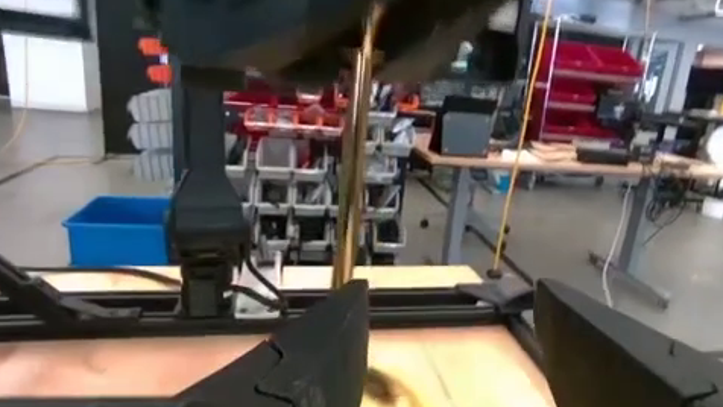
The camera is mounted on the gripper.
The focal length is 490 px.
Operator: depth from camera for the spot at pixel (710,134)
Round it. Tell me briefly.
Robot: 4.2 metres, roughly.
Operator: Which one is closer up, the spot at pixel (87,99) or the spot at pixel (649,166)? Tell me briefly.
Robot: It looks like the spot at pixel (649,166) is nearer.
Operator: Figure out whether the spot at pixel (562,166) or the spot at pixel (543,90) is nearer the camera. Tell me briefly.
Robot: Should be the spot at pixel (562,166).
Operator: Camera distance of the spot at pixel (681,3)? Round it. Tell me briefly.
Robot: 4.5 metres, roughly.
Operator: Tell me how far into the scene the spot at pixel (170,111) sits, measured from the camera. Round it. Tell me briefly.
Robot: Approximately 2.5 metres.
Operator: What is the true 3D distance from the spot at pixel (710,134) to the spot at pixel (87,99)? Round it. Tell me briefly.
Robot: Somewhere around 5.7 metres.
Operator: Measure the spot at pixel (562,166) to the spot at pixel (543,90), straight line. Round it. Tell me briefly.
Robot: Just about 2.5 metres.
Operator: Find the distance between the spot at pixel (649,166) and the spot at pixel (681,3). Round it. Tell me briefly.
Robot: roughly 3.1 metres
